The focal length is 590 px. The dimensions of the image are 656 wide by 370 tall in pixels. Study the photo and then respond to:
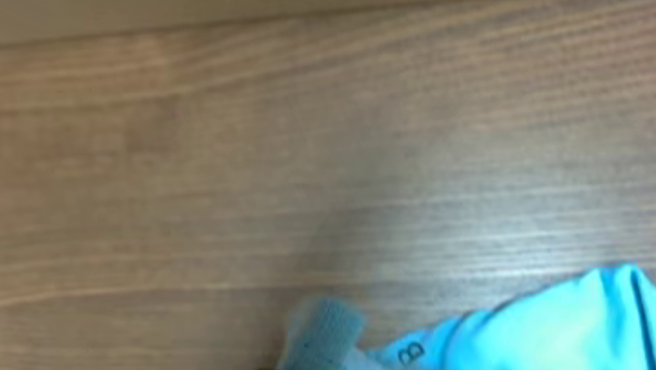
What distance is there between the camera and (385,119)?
1.147 feet

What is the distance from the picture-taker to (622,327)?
0.302 m

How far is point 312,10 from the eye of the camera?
1.180 feet

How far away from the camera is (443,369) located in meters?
0.313

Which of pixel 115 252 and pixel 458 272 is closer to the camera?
pixel 458 272

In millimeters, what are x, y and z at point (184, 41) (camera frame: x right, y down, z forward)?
(-92, -92, 373)

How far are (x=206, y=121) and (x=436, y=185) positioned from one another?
0.143 meters

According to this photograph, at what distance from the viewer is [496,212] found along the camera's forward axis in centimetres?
33.2

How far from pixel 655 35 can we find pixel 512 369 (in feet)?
0.663

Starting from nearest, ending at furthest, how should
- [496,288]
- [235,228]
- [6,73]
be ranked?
[496,288], [235,228], [6,73]

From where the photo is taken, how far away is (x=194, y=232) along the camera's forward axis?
1.140 ft

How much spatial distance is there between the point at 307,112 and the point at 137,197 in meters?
0.116

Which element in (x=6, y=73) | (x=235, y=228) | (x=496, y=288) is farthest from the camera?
(x=6, y=73)

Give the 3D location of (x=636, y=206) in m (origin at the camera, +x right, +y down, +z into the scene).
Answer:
(0.164, 0.012, 0.325)

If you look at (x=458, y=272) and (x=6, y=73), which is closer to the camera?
(x=458, y=272)

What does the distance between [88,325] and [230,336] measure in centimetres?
8.7

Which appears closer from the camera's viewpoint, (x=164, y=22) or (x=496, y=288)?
(x=496, y=288)

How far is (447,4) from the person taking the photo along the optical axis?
359 millimetres

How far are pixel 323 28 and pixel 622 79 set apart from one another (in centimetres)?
17.3

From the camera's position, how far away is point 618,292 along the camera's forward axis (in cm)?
30.6

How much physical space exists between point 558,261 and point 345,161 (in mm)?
128

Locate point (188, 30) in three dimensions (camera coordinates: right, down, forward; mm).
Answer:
(-90, -99, 374)

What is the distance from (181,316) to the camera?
0.338 meters
